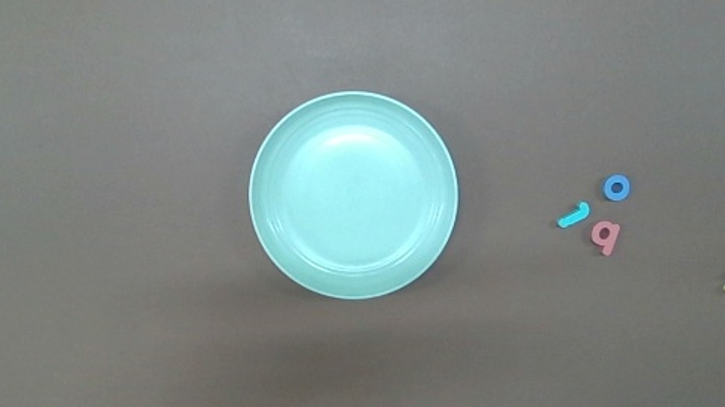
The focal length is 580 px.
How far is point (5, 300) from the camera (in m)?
0.60
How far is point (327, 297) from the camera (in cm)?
59.1
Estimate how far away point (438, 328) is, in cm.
59.1
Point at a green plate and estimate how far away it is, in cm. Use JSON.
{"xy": [351, 177], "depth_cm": 56.7}
